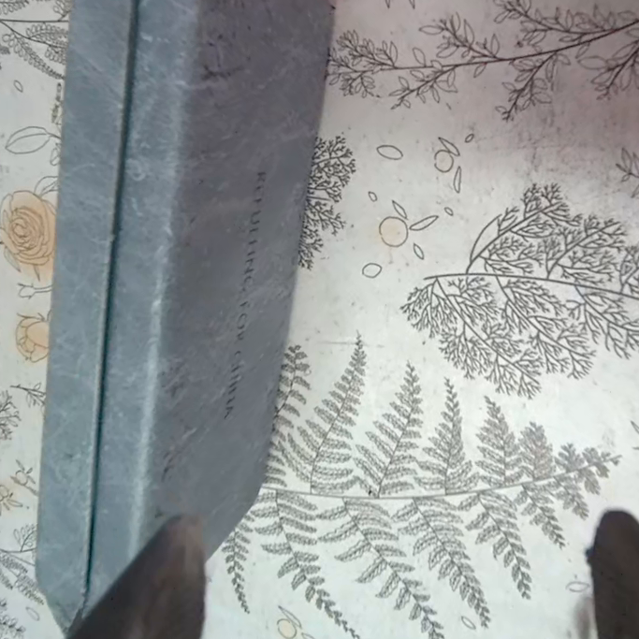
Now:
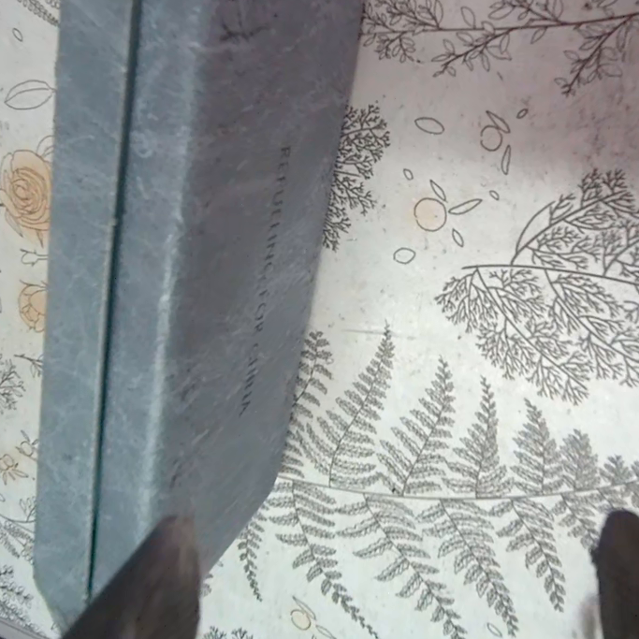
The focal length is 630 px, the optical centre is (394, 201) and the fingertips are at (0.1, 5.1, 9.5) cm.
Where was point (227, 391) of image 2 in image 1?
[212, 393]
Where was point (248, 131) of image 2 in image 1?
[227, 157]
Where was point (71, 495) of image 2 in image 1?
[72, 492]
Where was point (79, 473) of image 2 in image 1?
[78, 471]
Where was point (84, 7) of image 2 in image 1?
[86, 54]
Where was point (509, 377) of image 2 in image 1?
[470, 377]
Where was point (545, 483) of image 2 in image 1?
[507, 475]
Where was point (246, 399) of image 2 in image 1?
[230, 403]
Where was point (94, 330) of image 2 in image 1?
[93, 336]
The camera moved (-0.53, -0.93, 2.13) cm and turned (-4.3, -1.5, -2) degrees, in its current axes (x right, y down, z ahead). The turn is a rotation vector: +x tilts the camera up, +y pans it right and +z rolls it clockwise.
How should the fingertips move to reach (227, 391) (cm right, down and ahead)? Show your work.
Same point in image 1: (212, 393)
Lens distortion: small
With the camera's turn undone = (212, 393) rotated by (4.3, 1.5, 2) degrees = (227, 335)
Parallax in y = 335 - 391 = -56 px
Pixels from centre = 335 - 201 = 134 px
Depth = (focal length * move down - pixels from centre * move ahead) / parallax = (630 * (-0.93) - 134 * 2.13) / (-56) = (-585.9 - 285.42) / (-56) = -871.32 / (-56) = 15.6 cm
Right of the camera: about -4.2 cm
Down from the camera: about 4.4 cm
Offset = (right, down, depth) - fingertips = (-4.2, 4.4, 15.6) - (0.1, 5.1, 9.5) = (-4.3, -0.7, 6.1) cm
Between the fingers? no
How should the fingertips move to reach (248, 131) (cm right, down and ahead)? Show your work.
Same point in image 1: (227, 157)
Lens distortion: small
With the camera's turn undone = (227, 157) rotated by (4.3, 1.5, 2) degrees = (246, 104)
Parallax in y = 104 - 131 = -27 px
Pixels from centre = 104 - 201 = -97 px
Depth = (focal length * move down - pixels from centre * move ahead) / parallax = (630 * (-0.93) - (-97) * 2.13) / (-27) = (-585.9 - (-206.61)) / (-27) = -379.29 / (-27) = 14.0 cm
Right of the camera = (x - centre x) * depth / focal length = (248 - 394) * 14.0 / 630 = -3.2 cm
Down from the camera = (y - centre y) * depth / focal length = (131 - 201) * 14.0 / 630 = -1.6 cm
Offset = (right, down, depth) - fingertips = (-3.2, -1.6, 14.0) - (0.1, 5.1, 9.5) = (-3.3, -6.7, 4.5) cm
Between the fingers? no
